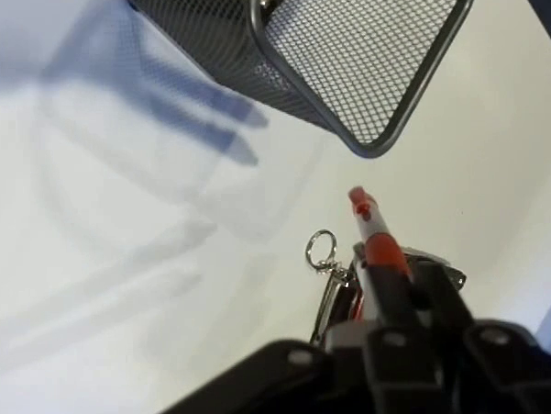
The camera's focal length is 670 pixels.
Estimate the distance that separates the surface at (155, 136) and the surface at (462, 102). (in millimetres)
Between the surface at (155, 136) and the surface at (462, 102), the distance is 251 millimetres.

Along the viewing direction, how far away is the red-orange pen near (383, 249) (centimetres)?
The red-orange pen near (383, 249) has a depth from the camera of 17.4 centimetres.

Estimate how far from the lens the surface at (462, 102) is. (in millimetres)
The surface at (462, 102) has a depth from the camera of 490 millimetres.

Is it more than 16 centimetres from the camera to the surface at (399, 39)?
Yes.

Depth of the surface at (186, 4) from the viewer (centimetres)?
From the viewpoint of this photo, the surface at (186, 4) is 30.1 centimetres away.

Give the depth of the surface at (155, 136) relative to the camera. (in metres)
The surface at (155, 136) is at a depth of 0.336 metres.

